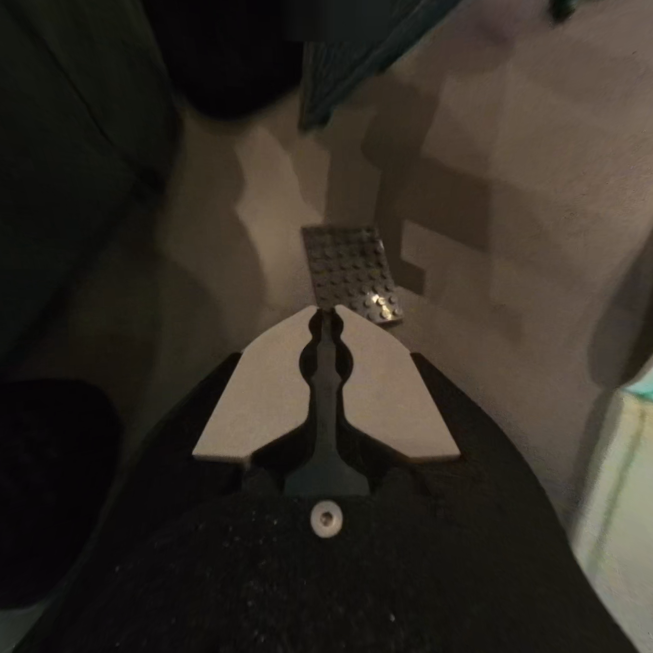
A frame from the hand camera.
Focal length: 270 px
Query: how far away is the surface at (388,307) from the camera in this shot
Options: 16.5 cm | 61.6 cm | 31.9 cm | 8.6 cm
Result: 16.5 cm
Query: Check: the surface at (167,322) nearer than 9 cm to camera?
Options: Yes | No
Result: No
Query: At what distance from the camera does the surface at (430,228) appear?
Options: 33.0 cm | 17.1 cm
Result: 17.1 cm
